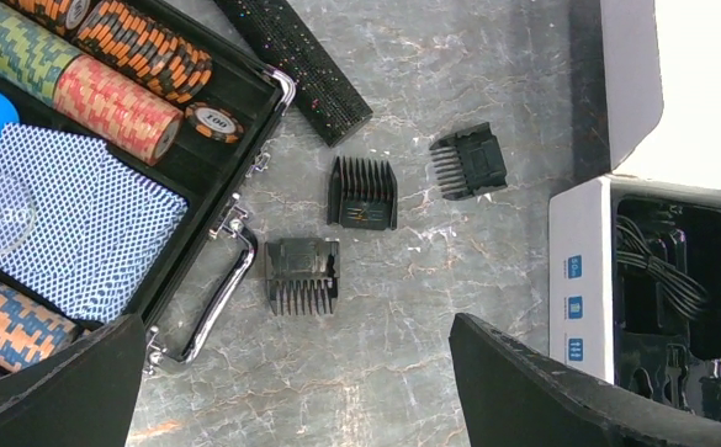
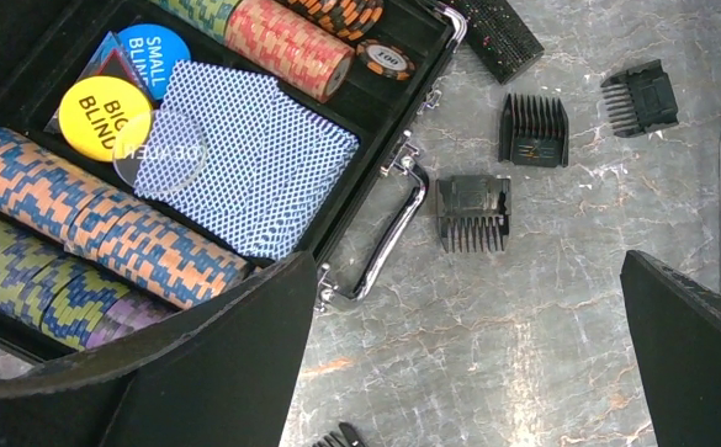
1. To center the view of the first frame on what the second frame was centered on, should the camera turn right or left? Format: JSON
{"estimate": "left"}
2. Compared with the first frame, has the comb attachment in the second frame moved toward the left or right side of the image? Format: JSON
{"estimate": "right"}
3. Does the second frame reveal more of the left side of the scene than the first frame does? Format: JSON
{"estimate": "yes"}
